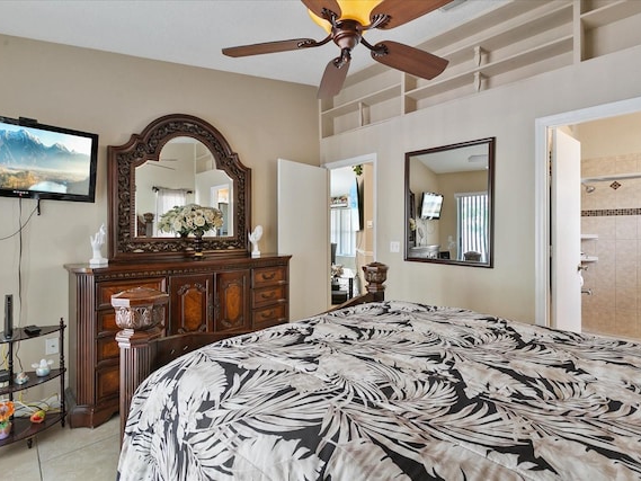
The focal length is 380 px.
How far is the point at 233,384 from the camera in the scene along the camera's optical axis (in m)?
1.02

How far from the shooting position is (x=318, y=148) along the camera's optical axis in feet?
14.3

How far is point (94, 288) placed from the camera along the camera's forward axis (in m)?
2.52

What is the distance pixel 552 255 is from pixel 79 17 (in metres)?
3.60

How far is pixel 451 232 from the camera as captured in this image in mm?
3207

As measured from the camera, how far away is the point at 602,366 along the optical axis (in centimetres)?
112

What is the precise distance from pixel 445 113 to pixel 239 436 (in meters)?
3.04

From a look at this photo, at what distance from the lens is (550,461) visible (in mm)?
659

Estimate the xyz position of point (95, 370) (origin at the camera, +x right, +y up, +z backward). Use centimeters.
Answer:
(-148, -85, -255)

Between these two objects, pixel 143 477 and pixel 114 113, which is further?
pixel 114 113

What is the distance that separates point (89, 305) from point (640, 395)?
2796 mm

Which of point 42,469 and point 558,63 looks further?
point 558,63

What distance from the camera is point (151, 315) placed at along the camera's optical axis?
130 cm

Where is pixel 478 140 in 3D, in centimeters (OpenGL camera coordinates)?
(124, 79, -297)

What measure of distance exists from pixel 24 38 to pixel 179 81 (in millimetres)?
1079

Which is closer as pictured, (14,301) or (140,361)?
(140,361)

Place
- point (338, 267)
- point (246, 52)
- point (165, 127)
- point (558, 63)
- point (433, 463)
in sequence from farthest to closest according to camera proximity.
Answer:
point (338, 267) → point (165, 127) → point (558, 63) → point (246, 52) → point (433, 463)

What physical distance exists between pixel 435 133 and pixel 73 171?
2878 millimetres

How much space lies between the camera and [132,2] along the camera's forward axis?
246cm

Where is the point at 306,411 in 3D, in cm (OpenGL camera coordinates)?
(-3, -39, -87)

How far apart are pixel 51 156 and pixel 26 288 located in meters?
0.96

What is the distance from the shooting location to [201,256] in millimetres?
3247

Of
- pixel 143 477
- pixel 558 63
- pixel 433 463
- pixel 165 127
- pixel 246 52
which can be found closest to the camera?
pixel 433 463
